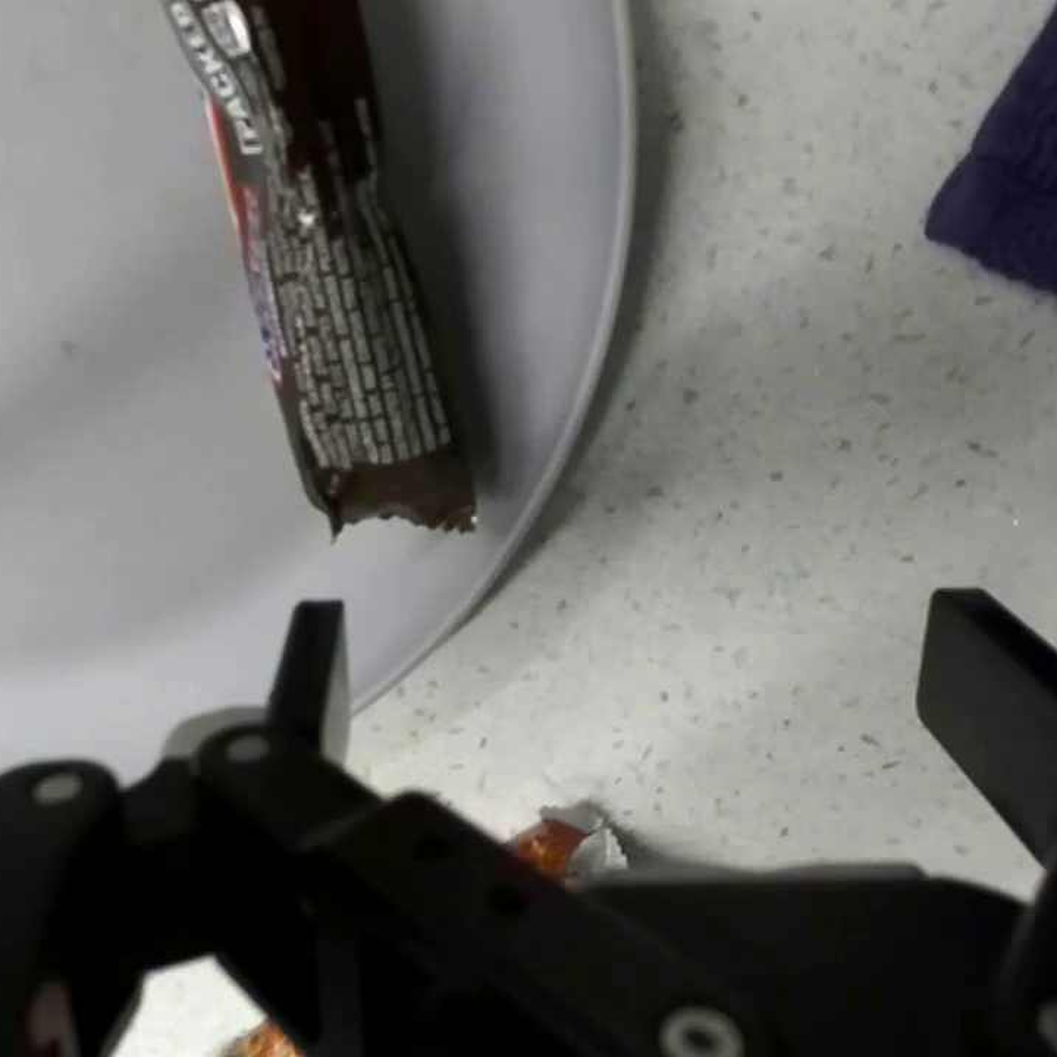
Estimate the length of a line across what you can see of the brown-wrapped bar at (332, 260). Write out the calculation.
True size ≈ 2.7 cm
Opposite edges: (250, 285), (402, 240)
Apparent size = √((402 - 250)² + (285 - 240)²) = 159 px
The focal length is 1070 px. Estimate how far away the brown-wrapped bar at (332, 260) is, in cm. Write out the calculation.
Depth = focal length × true size / apparent size = 1070 × 2.7 / 159 = 18.2 cm
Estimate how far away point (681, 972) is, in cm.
7.4
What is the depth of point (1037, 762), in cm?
12.6
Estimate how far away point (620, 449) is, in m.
0.21
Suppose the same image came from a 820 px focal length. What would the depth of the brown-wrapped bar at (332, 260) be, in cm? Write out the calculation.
Depth = focal length × true size / apparent size = 820 × 2.7 / 159 = 13.9 cm
